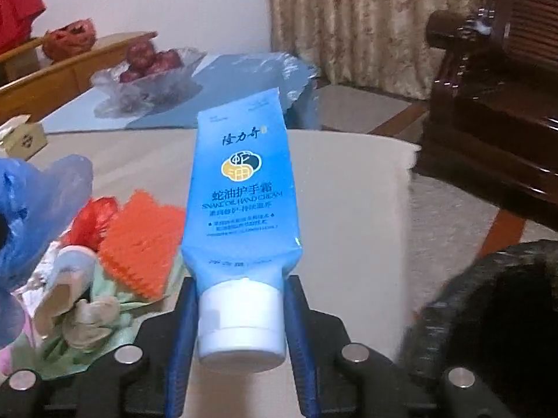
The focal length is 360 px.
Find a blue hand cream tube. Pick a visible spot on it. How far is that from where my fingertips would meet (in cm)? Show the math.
Where the fingertips would meet: at (243, 293), depth: about 12.9 cm
Blue hand cream tube: at (241, 245), depth: about 12.9 cm
Forward = object depth - fingertip depth = 12.9 - 12.9 = 0.0 cm
Right of the fingertips: about -0.1 cm
Down from the fingertips: about -1.8 cm
Straight-line distance = sqrt(forward^2 + right^2 + down^2) = sqrt(0.0^2 + (-0.1)^2 + (-1.8)^2) = 1.8 cm
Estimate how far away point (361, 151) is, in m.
0.485
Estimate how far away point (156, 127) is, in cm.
64.9
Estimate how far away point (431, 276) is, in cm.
87.7
